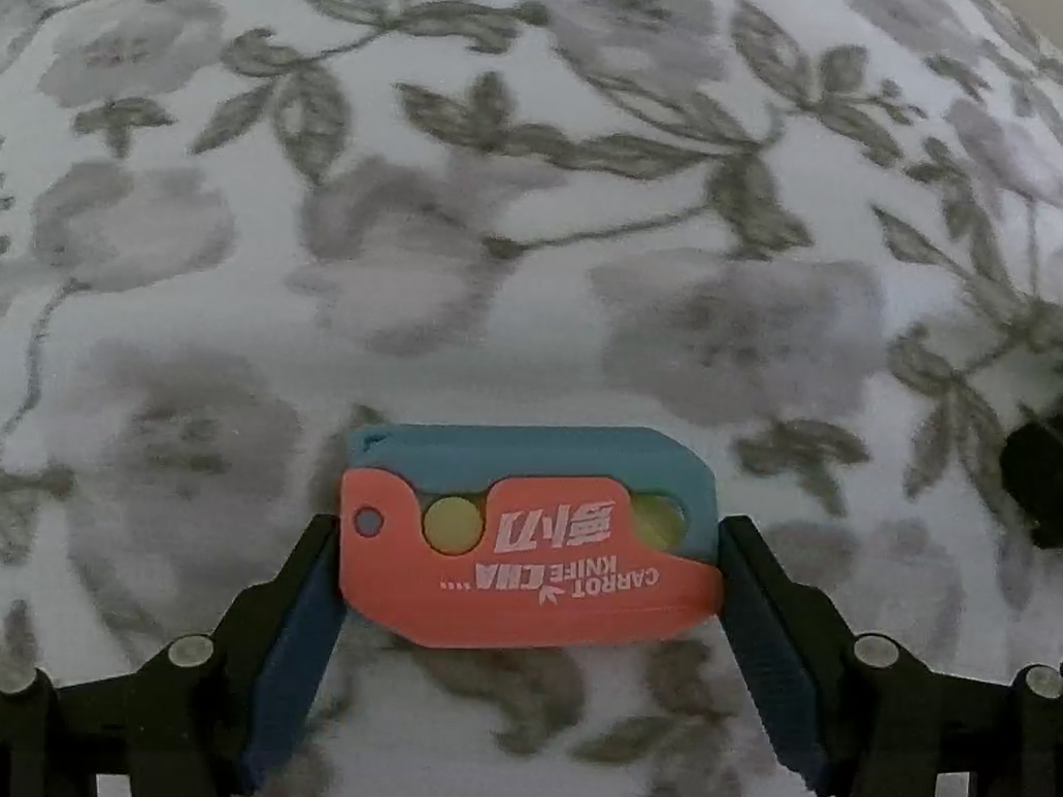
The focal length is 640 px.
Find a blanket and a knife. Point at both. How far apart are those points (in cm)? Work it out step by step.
Blanket: at (427, 151), depth: about 15.8 cm
Knife: at (530, 542), depth: about 10.8 cm
Difference across the image: about 9.0 cm
Depth difference = 15.8 - 10.8 = 5.0 cm
Distance = sqrt(difference across the image^2 + depth difference^2) = sqrt(9.0^2 + 5.0^2) = 10.3 cm
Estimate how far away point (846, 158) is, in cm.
17.2
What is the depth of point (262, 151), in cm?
15.4
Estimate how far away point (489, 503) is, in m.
0.109
